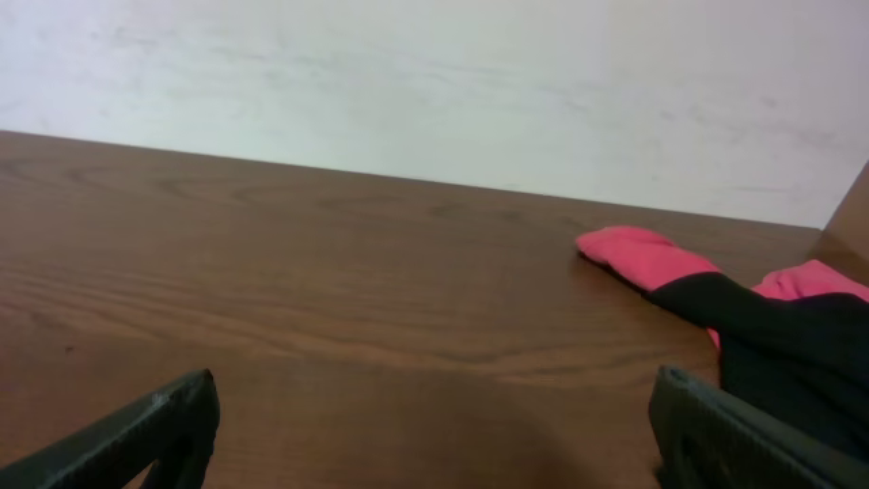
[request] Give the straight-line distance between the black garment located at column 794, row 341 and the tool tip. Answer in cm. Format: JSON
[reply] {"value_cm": 40.2}
